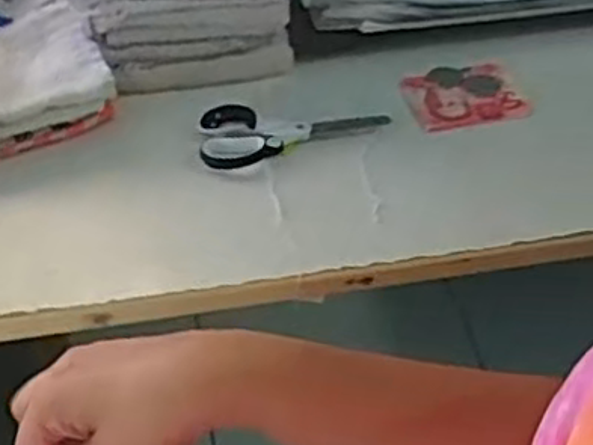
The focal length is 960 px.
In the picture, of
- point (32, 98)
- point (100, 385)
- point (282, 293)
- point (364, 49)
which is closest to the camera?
point (100, 385)

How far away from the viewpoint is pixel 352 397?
0.46 meters

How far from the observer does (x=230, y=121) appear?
0.69 m

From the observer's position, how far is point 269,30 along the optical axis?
735 mm

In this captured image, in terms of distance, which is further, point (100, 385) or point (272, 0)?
point (272, 0)

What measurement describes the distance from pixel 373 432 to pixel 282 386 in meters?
0.05

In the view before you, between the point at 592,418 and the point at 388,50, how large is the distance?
0.45 m

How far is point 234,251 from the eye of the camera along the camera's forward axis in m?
0.63

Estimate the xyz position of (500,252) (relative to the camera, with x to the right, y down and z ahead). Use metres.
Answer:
(0.126, 0.019, 0.601)

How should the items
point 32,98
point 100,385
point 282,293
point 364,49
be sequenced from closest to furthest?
point 100,385 → point 282,293 → point 32,98 → point 364,49

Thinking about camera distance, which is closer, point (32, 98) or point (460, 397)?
point (460, 397)

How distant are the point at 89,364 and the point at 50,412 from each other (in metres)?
0.03

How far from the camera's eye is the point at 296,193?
645 mm

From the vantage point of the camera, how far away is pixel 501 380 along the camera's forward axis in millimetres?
492

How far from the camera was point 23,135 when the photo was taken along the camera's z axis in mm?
672

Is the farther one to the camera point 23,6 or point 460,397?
point 23,6

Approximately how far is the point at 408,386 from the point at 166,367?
0.394 feet

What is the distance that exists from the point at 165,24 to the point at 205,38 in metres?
0.03

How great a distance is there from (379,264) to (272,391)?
169 mm

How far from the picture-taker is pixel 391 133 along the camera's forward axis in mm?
684

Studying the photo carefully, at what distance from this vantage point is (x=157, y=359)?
0.45 m

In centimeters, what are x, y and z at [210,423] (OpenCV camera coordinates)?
(-4.0, 9.3, 44.4)

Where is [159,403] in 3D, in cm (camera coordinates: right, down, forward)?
(-6.3, 8.3, 43.8)
